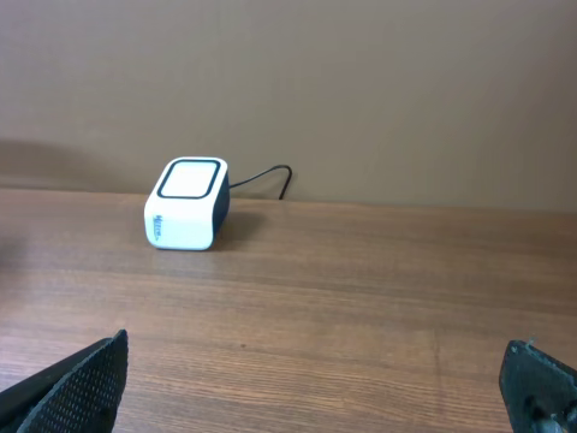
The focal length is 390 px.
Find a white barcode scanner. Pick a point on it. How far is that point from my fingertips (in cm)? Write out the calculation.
Where the fingertips would meet: pixel (313, 358), depth ≈ 9.5 cm
White barcode scanner: pixel (188, 203), depth ≈ 48.3 cm
Ahead = object depth - fingertip depth = 48.3 - 9.5 = 38.8 cm
Right of the fingertips ≈ -15.6 cm
Down from the fingertips ≈ -4.9 cm
Total distance = sqrt(ahead^2 + right^2 + down^2) = sqrt(38.8^2 + (-15.6)^2 + (-4.9)^2) = 42.1 cm
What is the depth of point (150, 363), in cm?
33.1
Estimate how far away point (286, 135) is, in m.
0.595
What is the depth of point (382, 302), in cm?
40.5
